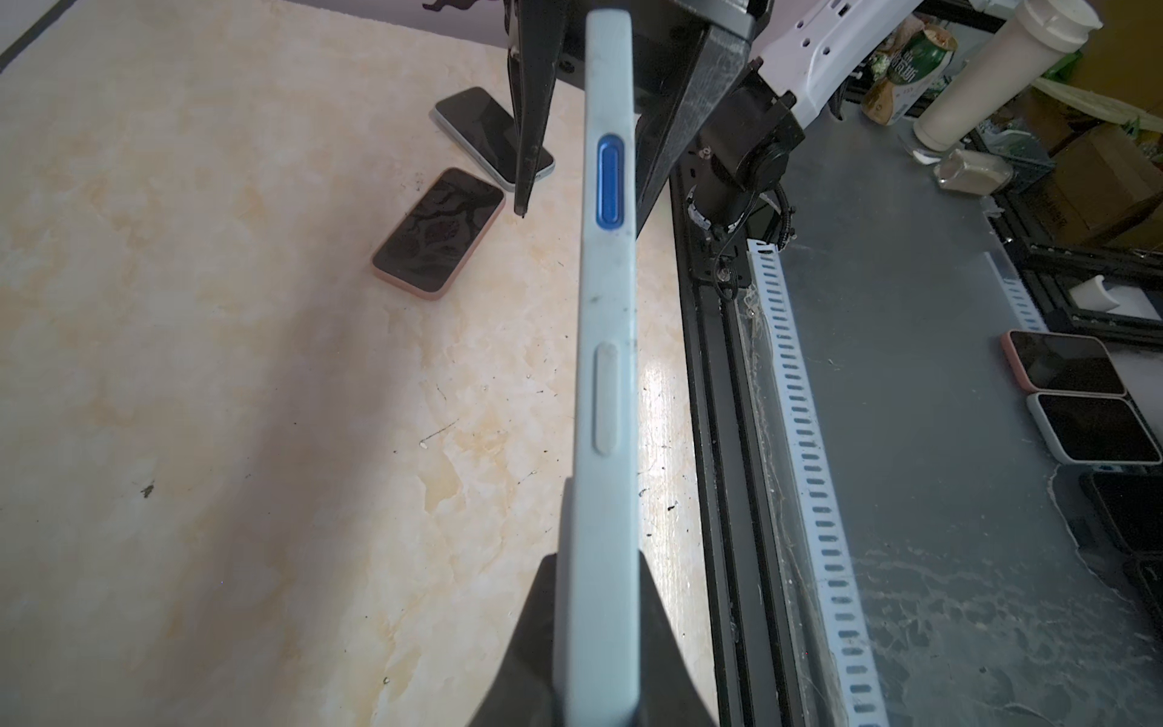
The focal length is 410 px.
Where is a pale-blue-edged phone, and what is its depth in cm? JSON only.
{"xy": [475, 122], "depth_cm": 48.2}
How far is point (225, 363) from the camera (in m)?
0.326
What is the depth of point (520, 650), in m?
0.065
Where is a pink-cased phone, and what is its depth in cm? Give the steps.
Location: (438, 232)
Edge pixels: (409, 212), (470, 254)
Apparent span = √((470 - 409)² + (254 - 212)²) = 74 px
Real span ≈ 7.5 cm
Depth = focal length × real span / apparent span = 410 × 7.5 / 74 = 41.6 cm
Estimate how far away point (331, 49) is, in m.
0.503
